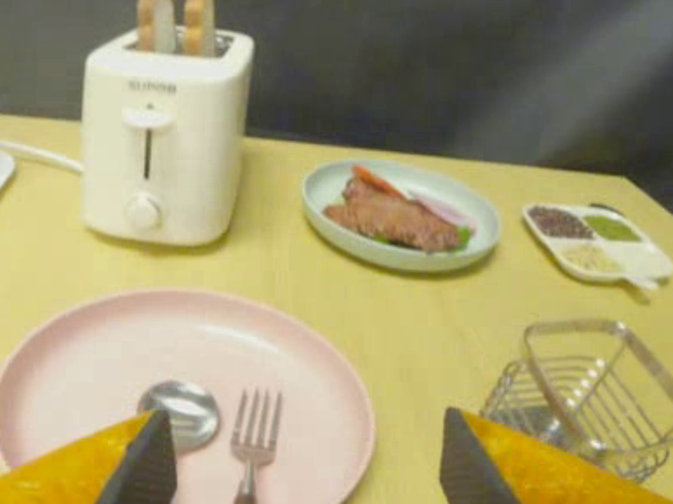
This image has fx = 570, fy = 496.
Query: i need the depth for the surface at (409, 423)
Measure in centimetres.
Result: 34.0cm
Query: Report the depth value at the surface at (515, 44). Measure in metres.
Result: 0.789m
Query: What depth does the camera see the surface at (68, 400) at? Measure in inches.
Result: 11.3in
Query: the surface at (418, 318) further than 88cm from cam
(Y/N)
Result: N
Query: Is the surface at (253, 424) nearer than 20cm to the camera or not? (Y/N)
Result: N
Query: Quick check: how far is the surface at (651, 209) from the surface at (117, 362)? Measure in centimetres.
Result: 75.4cm
